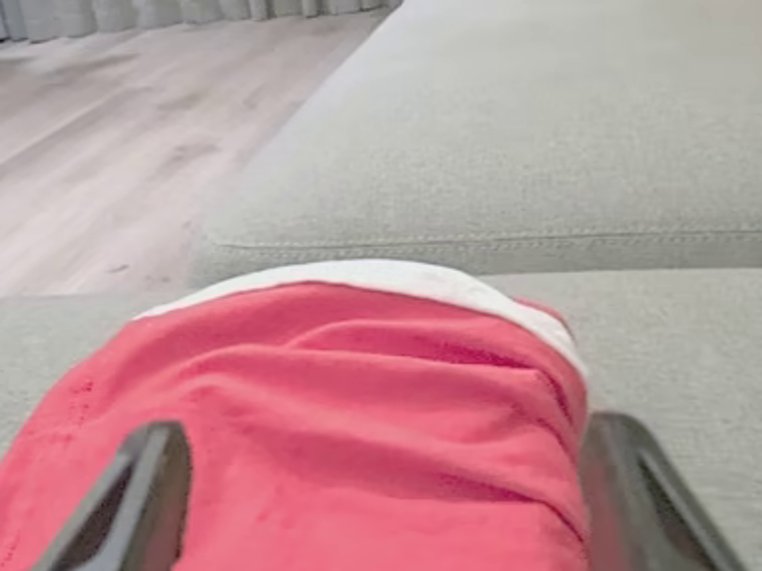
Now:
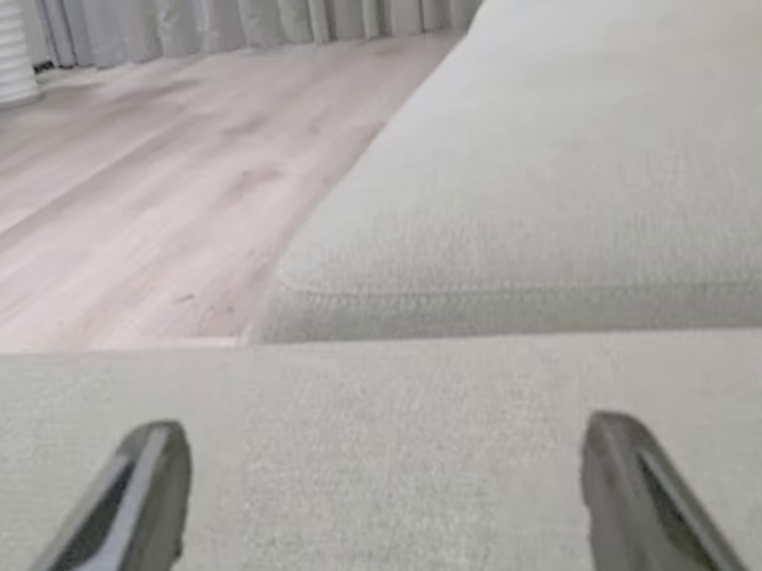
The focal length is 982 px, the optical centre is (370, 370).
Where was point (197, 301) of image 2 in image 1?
[131, 271]
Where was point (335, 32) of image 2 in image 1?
[272, 9]
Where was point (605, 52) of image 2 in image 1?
[526, 24]
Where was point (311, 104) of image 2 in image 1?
[247, 79]
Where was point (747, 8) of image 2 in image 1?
out of view
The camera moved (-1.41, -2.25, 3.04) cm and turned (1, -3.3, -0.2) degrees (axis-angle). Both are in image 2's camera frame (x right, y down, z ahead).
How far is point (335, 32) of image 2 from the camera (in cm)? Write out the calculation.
In image 1: (272, 9)
Lens distortion: small
Without the rotation = (272, 9) rotated by (-1, 3.3, 0.2) degrees = (331, 30)
Shift in x = 331 - 335 = -4 px, too small to triangulate
Estimated depth ≈ 369.9 cm
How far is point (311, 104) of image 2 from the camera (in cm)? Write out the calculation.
In image 1: (247, 79)
Lens distortion: small
Without the rotation = (247, 79) rotated by (-1, 3.3, 0.2) degrees = (306, 99)
Shift in x = 306 - 311 = -5 px, too small to triangulate
Estimated depth ≈ 272.4 cm
